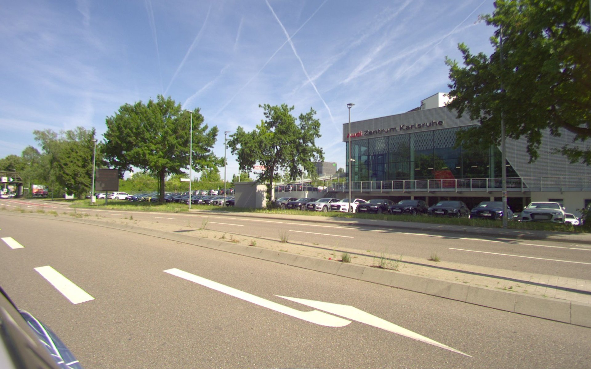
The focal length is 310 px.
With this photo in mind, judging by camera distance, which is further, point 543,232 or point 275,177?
point 275,177

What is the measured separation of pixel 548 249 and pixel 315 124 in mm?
18769

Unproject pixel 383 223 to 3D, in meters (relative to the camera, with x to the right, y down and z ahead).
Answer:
(4.89, 2.07, 16.18)

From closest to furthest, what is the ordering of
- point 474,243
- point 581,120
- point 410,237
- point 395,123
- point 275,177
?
point 474,243, point 410,237, point 581,120, point 275,177, point 395,123

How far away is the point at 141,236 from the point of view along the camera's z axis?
9.78 meters

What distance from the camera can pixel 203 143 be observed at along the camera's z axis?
40057mm

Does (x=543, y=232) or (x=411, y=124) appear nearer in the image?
(x=543, y=232)

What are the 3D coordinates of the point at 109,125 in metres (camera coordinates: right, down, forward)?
(-20.79, -6.43, 35.09)

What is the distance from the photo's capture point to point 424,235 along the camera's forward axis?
1181 cm

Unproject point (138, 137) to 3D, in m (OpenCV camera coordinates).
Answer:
(-17.76, -5.24, 35.92)

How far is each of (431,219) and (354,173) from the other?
154 ft

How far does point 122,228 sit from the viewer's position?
11639 mm

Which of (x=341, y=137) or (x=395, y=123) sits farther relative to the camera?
(x=341, y=137)

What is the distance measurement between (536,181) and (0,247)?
36.9m

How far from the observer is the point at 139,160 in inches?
1402

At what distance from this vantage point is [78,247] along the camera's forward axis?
8280 mm

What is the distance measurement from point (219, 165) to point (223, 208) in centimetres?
1022

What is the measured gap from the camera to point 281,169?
89.1 feet

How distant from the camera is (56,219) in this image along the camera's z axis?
16.4m

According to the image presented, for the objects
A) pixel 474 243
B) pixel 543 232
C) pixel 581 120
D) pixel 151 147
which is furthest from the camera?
pixel 151 147

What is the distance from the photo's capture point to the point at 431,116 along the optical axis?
116ft

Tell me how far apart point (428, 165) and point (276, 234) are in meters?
48.8

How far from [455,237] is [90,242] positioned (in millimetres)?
12151
